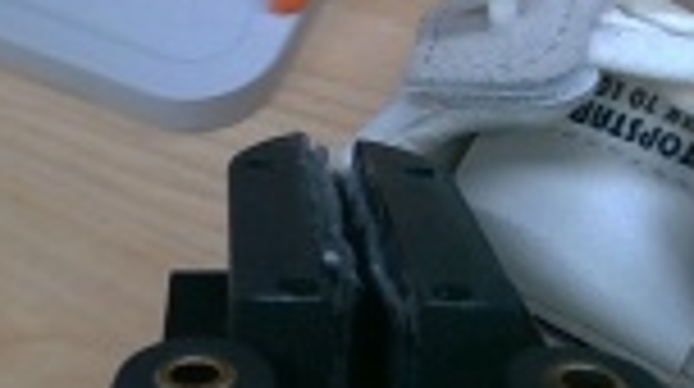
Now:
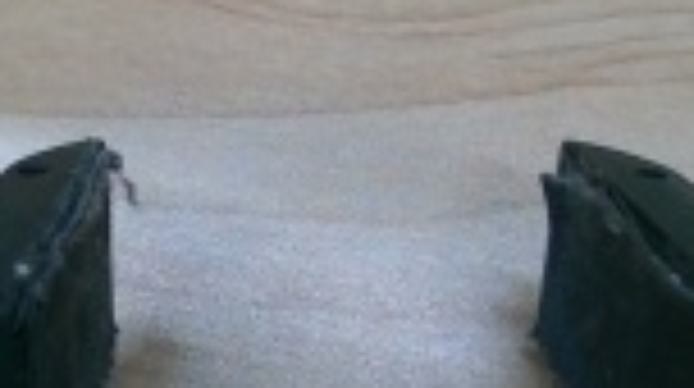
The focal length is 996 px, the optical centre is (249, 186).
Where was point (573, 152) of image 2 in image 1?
on the gripper
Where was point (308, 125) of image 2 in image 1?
out of view
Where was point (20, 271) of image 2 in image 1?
on the gripper
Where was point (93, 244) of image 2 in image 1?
on the gripper
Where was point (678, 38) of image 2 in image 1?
out of view
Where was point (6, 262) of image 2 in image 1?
on the gripper
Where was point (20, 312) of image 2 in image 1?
on the gripper
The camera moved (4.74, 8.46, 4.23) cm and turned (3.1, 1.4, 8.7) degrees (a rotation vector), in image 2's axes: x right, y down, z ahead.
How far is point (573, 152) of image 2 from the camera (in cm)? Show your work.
In image 1: it moves with the camera, so can't triangulate
Depth ≈ 9.3 cm
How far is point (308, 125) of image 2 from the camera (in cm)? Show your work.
In image 1: out of view, so can't triangulate
Depth ≈ 12.5 cm
